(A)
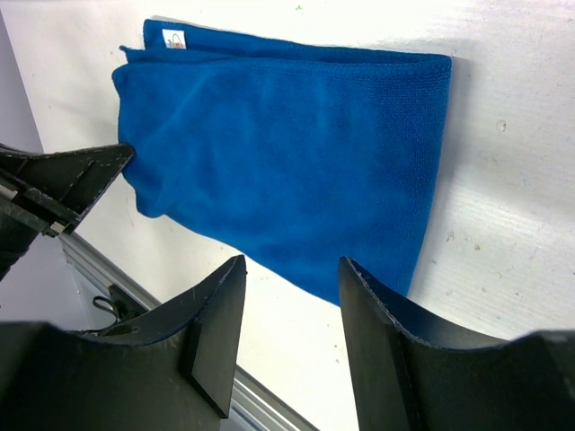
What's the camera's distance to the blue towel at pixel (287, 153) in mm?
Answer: 235 mm
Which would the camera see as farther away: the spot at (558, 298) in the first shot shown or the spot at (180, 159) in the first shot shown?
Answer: The spot at (180, 159) in the first shot shown
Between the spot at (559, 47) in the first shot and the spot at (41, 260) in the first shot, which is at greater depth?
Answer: The spot at (41, 260) in the first shot
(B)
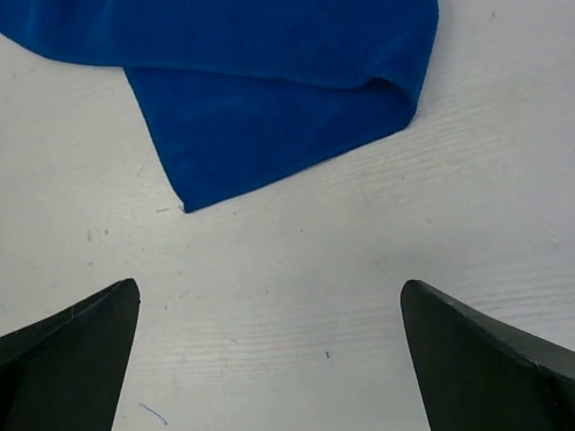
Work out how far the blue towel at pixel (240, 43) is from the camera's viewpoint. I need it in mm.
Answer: 274 mm
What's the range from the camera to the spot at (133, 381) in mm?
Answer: 315 mm
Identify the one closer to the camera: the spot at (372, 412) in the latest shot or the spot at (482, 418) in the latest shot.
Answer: The spot at (482, 418) in the latest shot
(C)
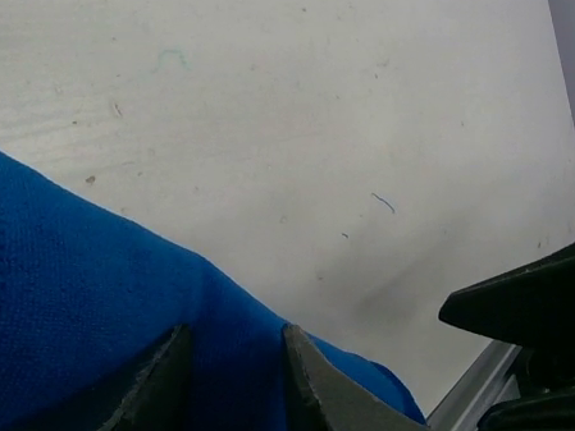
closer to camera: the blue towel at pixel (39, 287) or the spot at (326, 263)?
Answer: The blue towel at pixel (39, 287)
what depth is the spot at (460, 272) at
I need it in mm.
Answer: 358 mm
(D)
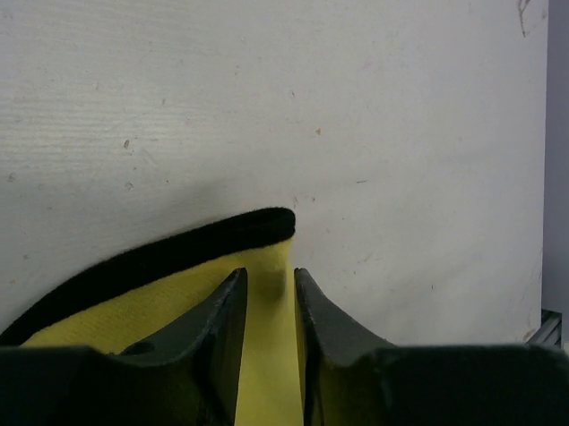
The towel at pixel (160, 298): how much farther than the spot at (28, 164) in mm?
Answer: 25 mm
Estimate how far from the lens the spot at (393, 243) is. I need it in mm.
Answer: 283 mm
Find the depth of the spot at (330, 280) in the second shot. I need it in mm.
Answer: 273 mm
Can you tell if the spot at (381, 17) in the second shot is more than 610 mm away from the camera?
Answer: Nope
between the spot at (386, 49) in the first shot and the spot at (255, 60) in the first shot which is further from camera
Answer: The spot at (255, 60) in the first shot
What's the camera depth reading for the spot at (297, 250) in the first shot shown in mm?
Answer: 262 mm
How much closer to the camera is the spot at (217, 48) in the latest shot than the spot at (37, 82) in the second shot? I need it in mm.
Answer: 146 mm
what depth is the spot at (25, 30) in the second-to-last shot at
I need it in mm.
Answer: 164 mm
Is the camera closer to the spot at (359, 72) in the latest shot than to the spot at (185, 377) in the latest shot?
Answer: Nope
